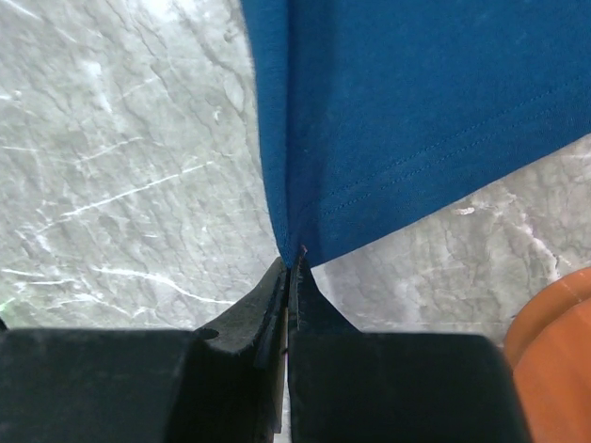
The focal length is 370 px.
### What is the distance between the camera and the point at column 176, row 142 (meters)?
0.175

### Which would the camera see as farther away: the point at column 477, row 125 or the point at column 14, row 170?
point at column 14, row 170

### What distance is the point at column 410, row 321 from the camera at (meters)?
0.208

